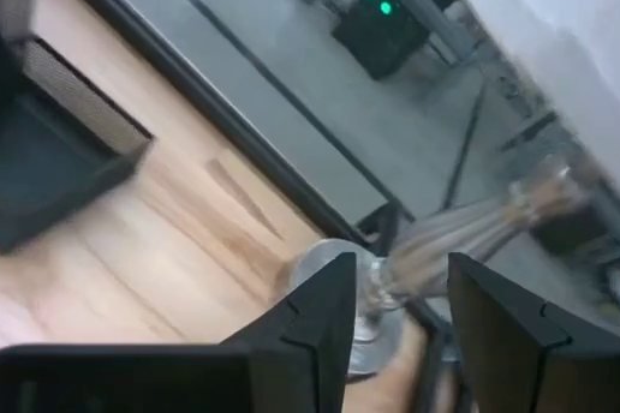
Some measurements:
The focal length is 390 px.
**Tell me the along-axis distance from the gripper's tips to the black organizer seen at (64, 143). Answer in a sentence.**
Ignoring sideways offset, the black organizer seen at (64, 143) is ahead of the fingertips along the gripper's pointing direction by 19.0 centimetres.

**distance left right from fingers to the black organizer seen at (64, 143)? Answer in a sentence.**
In the left-right direction, the black organizer seen at (64, 143) is displaced from the claw by 23.8 centimetres to the left.

